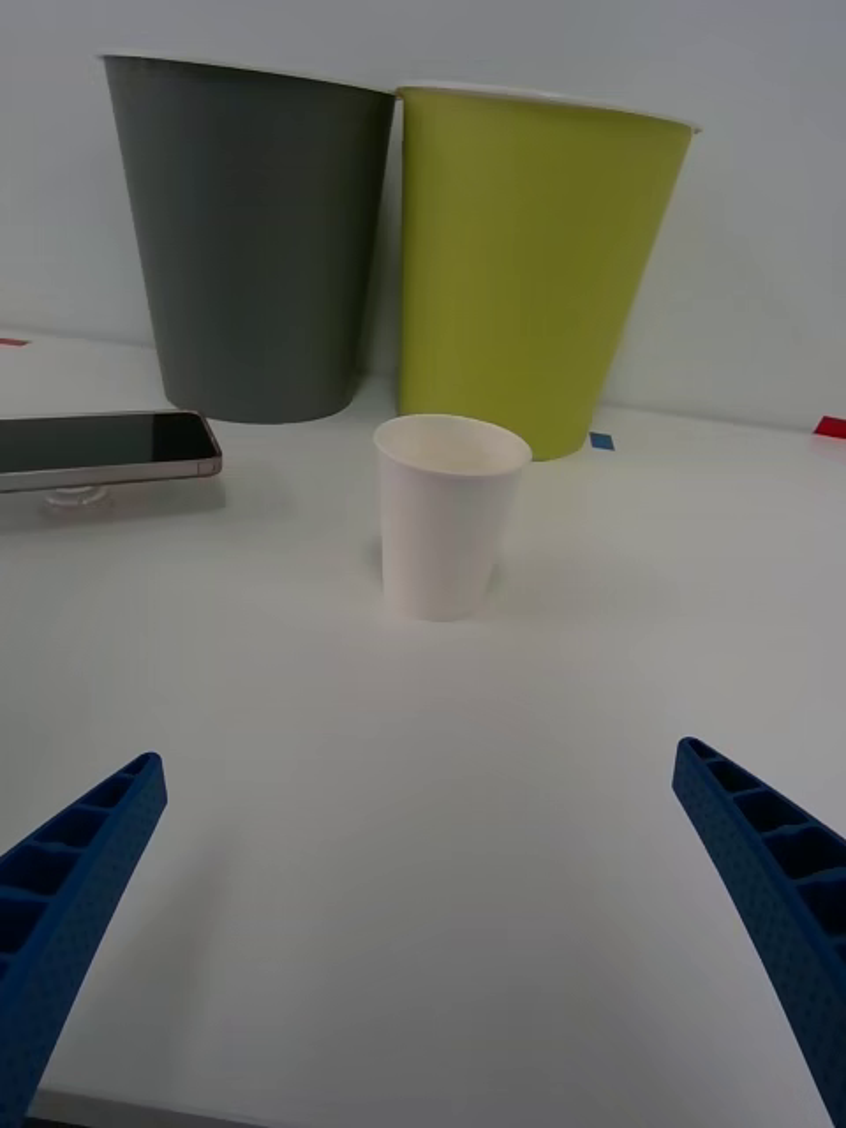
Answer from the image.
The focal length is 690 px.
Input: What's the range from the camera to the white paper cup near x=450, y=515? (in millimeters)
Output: Somewhere near 295 mm.
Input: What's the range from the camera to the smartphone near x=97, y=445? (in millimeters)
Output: Somewhere near 378 mm.
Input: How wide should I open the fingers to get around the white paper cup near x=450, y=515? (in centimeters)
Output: 6 cm, roughly.
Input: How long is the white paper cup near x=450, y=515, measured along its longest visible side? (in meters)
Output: Probably 0.10 m.
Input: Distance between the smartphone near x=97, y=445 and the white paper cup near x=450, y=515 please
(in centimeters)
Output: Around 21 cm.
